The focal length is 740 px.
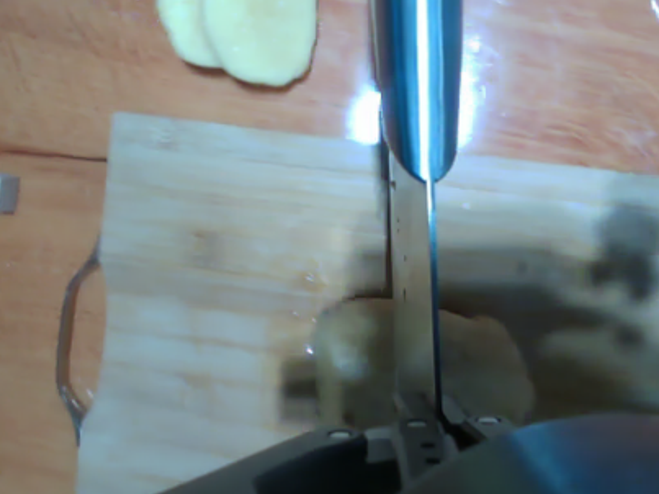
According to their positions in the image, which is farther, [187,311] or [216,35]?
[187,311]

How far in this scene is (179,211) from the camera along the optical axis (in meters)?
0.373

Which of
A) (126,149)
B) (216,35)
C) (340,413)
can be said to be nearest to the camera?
(340,413)

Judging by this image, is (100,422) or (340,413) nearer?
(340,413)

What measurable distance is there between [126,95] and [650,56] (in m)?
0.263

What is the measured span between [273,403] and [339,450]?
0.252 metres

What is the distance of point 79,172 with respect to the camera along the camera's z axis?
1.290 ft

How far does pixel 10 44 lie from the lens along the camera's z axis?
0.391m

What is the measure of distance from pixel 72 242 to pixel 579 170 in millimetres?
263

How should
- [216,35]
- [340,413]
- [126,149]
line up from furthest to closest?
[126,149], [216,35], [340,413]

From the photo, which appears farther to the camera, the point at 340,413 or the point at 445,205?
the point at 445,205

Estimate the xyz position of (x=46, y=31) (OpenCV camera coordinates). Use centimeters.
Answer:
(-15.1, -11.5, 38.9)

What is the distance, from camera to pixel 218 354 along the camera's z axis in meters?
0.378

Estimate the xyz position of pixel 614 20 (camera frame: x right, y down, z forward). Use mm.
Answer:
(137, -109, 363)

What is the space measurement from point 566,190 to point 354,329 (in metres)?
0.126

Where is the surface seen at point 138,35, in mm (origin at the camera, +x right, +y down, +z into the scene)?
(-101, -111, 385)

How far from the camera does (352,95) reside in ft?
1.236

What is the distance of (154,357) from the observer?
14.99 inches

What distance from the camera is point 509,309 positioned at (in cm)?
36.4

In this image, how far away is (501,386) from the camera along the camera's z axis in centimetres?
32.1

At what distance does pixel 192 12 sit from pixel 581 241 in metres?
0.216

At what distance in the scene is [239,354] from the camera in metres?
0.377

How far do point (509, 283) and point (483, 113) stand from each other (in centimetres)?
8.6
